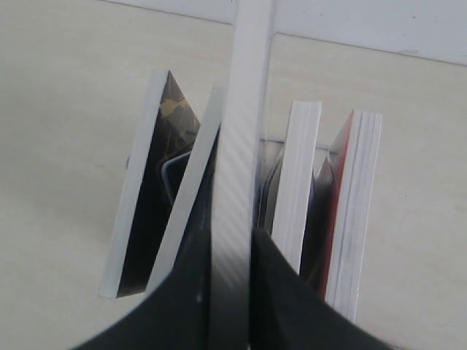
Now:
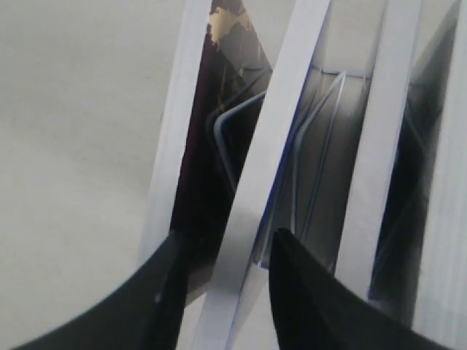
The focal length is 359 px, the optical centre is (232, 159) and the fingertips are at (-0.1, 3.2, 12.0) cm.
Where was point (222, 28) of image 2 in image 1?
[168, 110]
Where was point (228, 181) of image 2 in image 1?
[170, 206]
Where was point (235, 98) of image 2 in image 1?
[177, 151]
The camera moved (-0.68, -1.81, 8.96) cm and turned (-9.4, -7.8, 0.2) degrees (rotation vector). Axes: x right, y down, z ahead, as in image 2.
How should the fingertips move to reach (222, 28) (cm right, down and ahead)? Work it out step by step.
Same point in image 1: (168, 110)
Lens distortion: small
With the camera's turn undone = (168, 110) rotated by (9.4, 7.8, -0.2) degrees = (216, 49)
Parallax in y = 49 - 28 = 21 px
Pixels from centre = 49 - 159 = -110 px
Depth = (focal length × move down - pixels from centre × move ahead) / parallax = (359 × (-1.81) - (-110) × 8.96) / 21 = (-649.79 - (-985.6)) / 21 = 335.81 / 21 = 16.0 cm
Right of the camera = (x - centre x) × depth / focal length = (222 - 232) × 16.0 / 359 = -0.4 cm
Down from the camera = (y - centre y) × depth / focal length = (28 - 159) × 16.0 / 359 = -5.8 cm
Offset = (right, down, depth) - fingertips = (-0.4, -5.8, 16.0) - (-0.1, 3.2, 12.0) = (-0.3, -9.0, 4.0) cm
Is that point where the fingertips would close? no
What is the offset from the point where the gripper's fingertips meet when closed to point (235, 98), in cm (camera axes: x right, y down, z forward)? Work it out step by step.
Same point in image 1: (177, 151)
Lens distortion: small
With the camera's turn undone = (177, 151) rotated by (9.4, 7.8, -0.2) degrees = (226, 92)
Parallax in x = 226 - 235 = -9 px, too small to triangulate
Depth ≈ 18.9 cm
Right of the camera = (x - centre x) × depth / focal length = (235 - 232) × 18.9 / 359 = 0.2 cm
Down from the camera = (y - centre y) × depth / focal length = (98 - 159) × 18.9 / 359 = -3.2 cm
Offset = (right, down, depth) - fingertips = (0.2, -3.2, 18.9) - (-0.1, 3.2, 12.0) = (0.3, -6.4, 6.9) cm
Is that point where the fingertips would close? no
